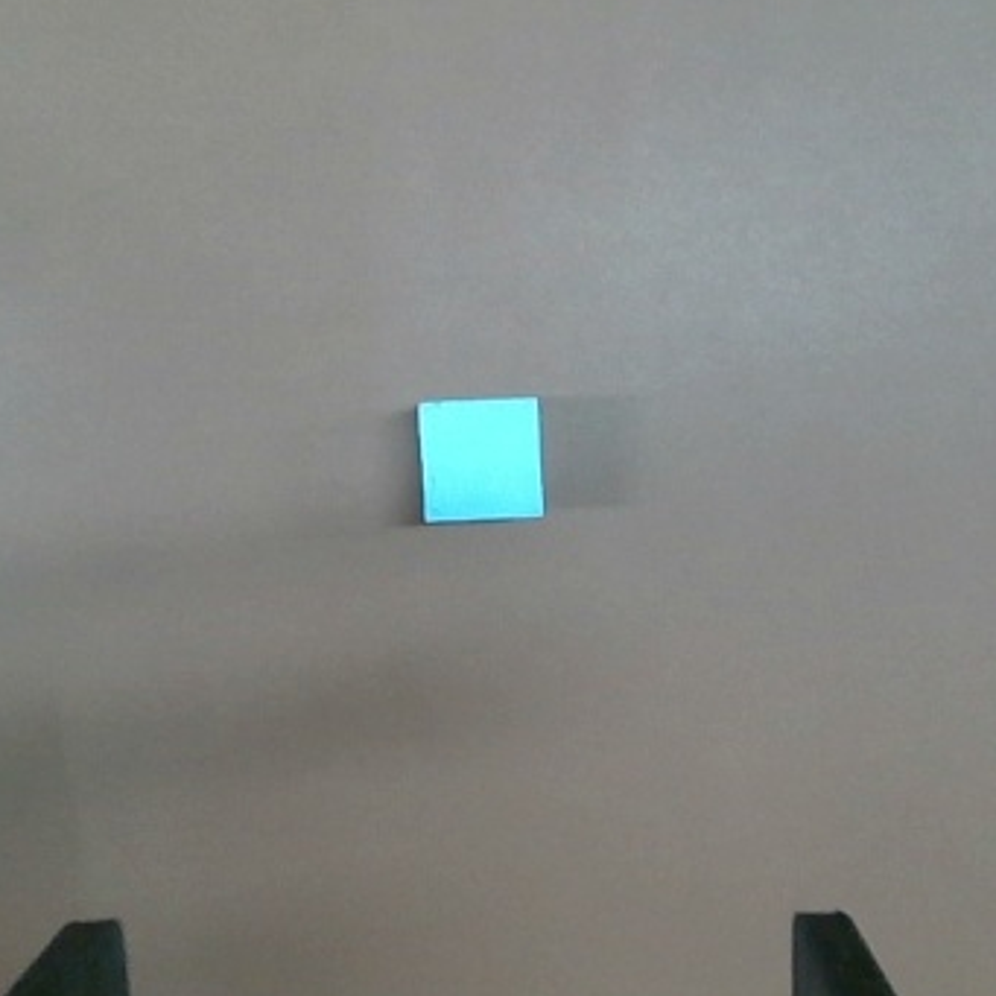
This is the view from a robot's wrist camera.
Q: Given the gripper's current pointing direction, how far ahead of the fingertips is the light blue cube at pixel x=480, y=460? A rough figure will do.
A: Close to 40 cm.
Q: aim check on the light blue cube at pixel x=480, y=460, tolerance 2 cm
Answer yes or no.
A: no
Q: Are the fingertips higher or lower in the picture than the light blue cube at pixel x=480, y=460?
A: The fingertips are lower in the picture.
